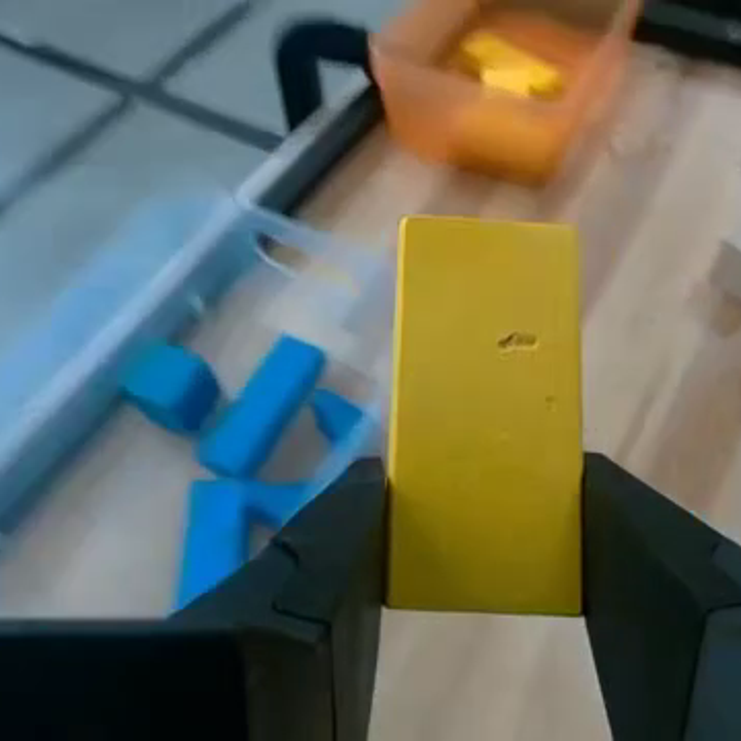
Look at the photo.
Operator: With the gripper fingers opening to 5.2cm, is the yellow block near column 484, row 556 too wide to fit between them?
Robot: No
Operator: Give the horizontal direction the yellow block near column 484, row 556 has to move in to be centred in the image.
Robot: Left
